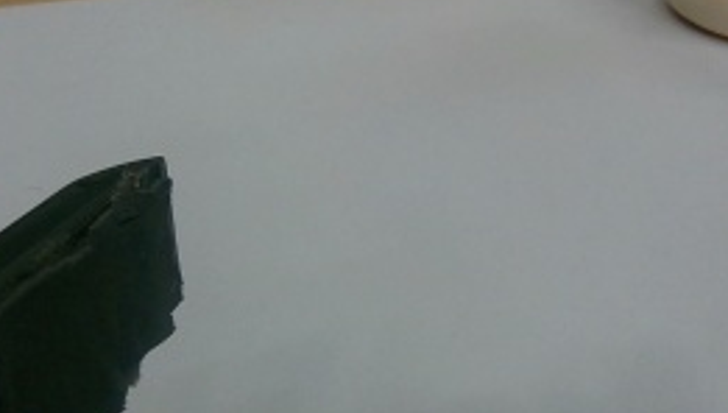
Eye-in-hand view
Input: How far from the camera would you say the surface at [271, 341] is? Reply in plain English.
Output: From the viewpoint of this photo, the surface at [271, 341] is 0.19 metres away.
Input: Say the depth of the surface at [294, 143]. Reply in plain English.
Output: The picture puts the surface at [294, 143] at a depth of 0.26 metres.
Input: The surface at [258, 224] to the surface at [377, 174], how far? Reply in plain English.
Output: The straight-line distance between the surface at [258, 224] and the surface at [377, 174] is 0.05 metres.
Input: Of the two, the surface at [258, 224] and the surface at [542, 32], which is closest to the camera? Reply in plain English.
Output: Looking at the surface at [258, 224] and the surface at [542, 32], what sits nearer the lens is the surface at [258, 224].
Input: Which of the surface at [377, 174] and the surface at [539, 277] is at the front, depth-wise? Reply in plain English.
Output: Of the surface at [377, 174] and the surface at [539, 277], the lower depth value goes to the surface at [539, 277].
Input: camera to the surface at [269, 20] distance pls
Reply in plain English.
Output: From the viewpoint of this photo, the surface at [269, 20] is 0.35 metres away.
